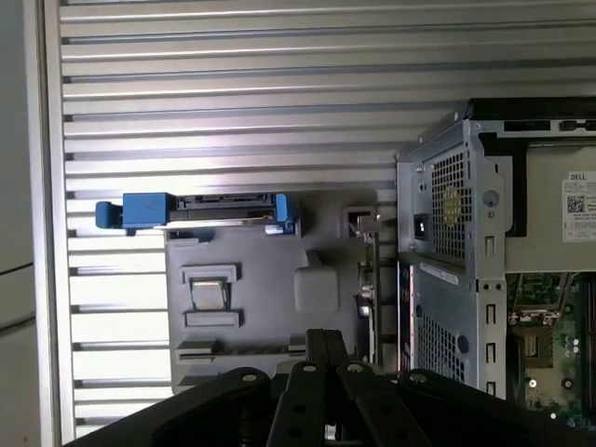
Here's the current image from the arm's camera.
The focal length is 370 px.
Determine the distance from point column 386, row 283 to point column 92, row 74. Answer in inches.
roughly 14.5 in

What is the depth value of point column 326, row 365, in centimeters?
roughly 12.2 cm

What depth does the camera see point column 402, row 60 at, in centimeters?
roughly 36.8 cm

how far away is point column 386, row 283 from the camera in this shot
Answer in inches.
roughly 14.7 in

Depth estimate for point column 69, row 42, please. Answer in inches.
roughly 14.7 in

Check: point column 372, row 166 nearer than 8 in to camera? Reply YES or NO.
NO

